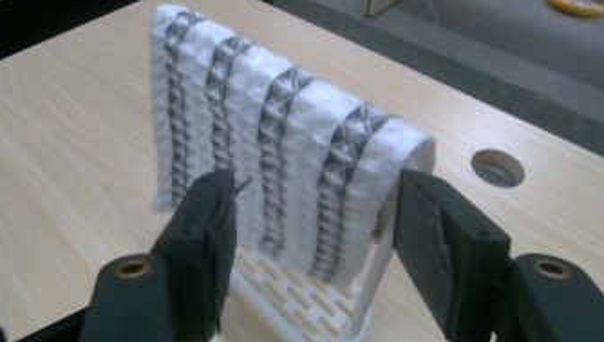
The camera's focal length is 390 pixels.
Please report the distance between the lens and the towel at (259,127). Give it in mm.
164
Please report the distance between the lens and the point at (235,67). Give it in mm.
163
Please report the distance between the lens and the point at (264,96). Give it in mm.
156
Please report the distance between the lens and the point at (554,20). Give it in mm.
1784
Please report the distance between the lens and the point at (548,158). Give it in mm.
404
Please report the distance between the lens and the point at (235,341). Give it in mm.
279
Tell me which of the point at (216,216) and the point at (337,198) is more distant from the lens.
point at (337,198)
The towel at (259,127) and the point at (554,20): distance in mm?
2075
